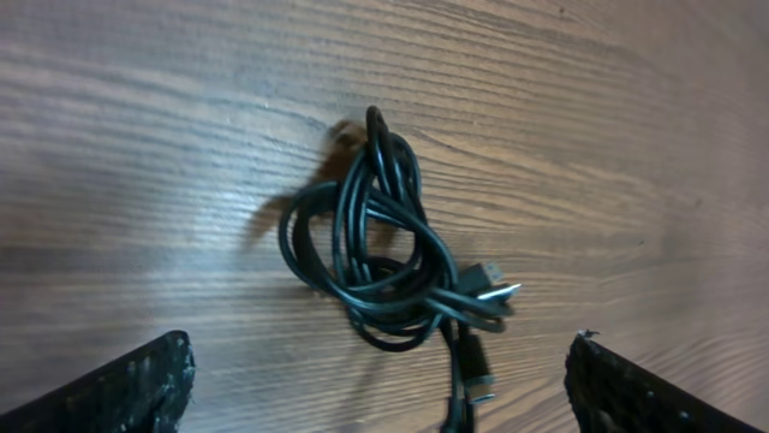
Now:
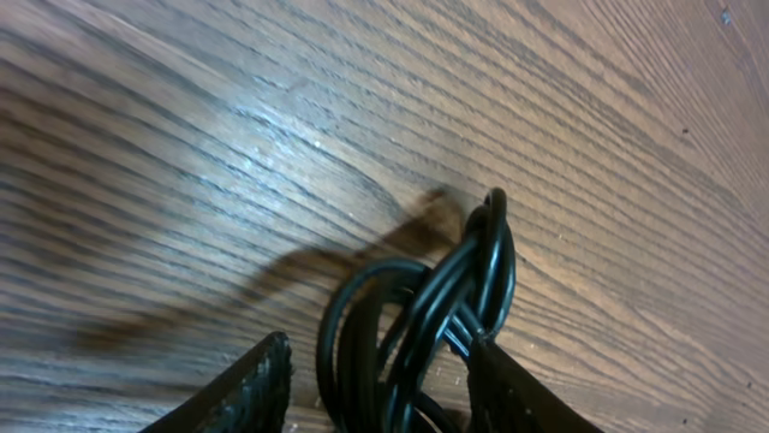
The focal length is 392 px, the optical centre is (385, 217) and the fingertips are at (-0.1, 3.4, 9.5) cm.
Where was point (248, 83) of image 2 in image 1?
[207, 80]
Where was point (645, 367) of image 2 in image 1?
[588, 206]
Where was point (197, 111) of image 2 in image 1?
[183, 106]
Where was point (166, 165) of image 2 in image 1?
[177, 145]
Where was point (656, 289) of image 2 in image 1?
[578, 143]
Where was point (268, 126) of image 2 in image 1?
[230, 103]
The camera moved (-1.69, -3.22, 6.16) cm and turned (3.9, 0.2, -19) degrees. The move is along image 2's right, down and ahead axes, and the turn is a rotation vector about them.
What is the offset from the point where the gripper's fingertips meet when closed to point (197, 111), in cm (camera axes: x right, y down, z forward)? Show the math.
In image 1: (183, 106)
Lens distortion: small
Without the rotation = (183, 106) rotated by (-3.9, -0.2, 19) degrees = (228, 75)
Shift in y = 75 - 111 = -36 px
Pixels from centre = 75 - 217 = -142 px
Depth = (focal length × move down - pixels from centre × move ahead) / shift = (392 × (-3.22) - (-142) × 6.16) / (-36) = (-1262.24 - (-874.72)) / (-36) = -387.52 / (-36) = 10.8 cm
Right of the camera = (x - centre x) × depth / focal length = (197 - 385) × 10.8 / 392 = -5.2 cm
Down from the camera = (y - centre y) × depth / focal length = (111 - 217) × 10.8 / 392 = -2.9 cm
Offset = (right, down, depth) - fingertips = (-5.2, -2.9, 10.8) - (-0.1, 3.4, 9.5) = (-5.1, -6.3, 1.3) cm
Would the fingertips close on that exact spot? no
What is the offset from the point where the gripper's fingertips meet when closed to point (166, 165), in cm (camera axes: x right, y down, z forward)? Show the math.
In image 1: (177, 145)
Lens distortion: small
Without the rotation = (177, 145) rotated by (-3.9, -0.2, 19) degrees = (209, 109)
Shift in y = 109 - 165 = -56 px
Pixels from centre = 109 - 217 = -108 px
Depth = (focal length × move down - pixels from centre × move ahead) / shift = (392 × (-3.22) - (-108) × 6.16) / (-56) = (-1262.24 - (-665.28)) / (-56) = -596.96 / (-56) = 10.7 cm
Right of the camera = (x - centre x) × depth / focal length = (166 - 385) × 10.7 / 392 = -6.0 cm
Down from the camera = (y - centre y) × depth / focal length = (165 - 217) × 10.7 / 392 = -1.4 cm
Offset = (right, down, depth) - fingertips = (-6.0, -1.4, 10.7) - (-0.1, 3.4, 9.5) = (-5.9, -4.8, 1.2) cm
Would the fingertips close on that exact spot? no
